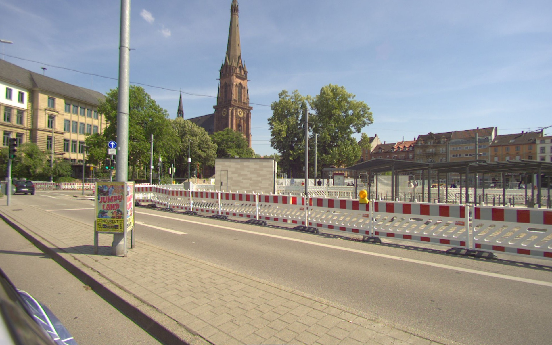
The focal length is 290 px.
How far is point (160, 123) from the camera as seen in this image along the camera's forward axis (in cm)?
5824

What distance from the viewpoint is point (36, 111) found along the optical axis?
58.8 metres

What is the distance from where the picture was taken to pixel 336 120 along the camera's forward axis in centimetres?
5820

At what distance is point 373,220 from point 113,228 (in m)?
10.2

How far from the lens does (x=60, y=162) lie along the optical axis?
5276 centimetres

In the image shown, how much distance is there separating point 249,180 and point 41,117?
207 feet

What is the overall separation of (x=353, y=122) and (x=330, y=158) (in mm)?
7763

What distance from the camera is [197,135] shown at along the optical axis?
68.3 meters

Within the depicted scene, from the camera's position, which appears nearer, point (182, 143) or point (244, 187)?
point (244, 187)

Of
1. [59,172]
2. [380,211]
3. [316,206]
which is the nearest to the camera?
[380,211]

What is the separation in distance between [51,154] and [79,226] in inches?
2336

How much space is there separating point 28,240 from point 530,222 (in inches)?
433

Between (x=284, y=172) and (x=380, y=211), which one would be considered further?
(x=284, y=172)

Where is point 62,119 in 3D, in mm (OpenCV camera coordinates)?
(-46112, -11128, 63241)

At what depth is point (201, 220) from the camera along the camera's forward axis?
37.3 ft

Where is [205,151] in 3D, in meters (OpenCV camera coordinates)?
(-16.08, -4.83, 69.28)

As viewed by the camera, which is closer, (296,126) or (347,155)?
(347,155)

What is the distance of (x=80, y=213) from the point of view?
1321 centimetres

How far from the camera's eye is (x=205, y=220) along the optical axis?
1127 centimetres

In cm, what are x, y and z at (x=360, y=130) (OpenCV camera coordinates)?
(1756, -797, 5664)

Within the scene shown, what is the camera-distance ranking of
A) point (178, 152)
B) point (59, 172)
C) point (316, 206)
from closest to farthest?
point (316, 206) → point (59, 172) → point (178, 152)

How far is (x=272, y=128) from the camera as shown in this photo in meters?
63.0

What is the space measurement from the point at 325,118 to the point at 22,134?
60935mm
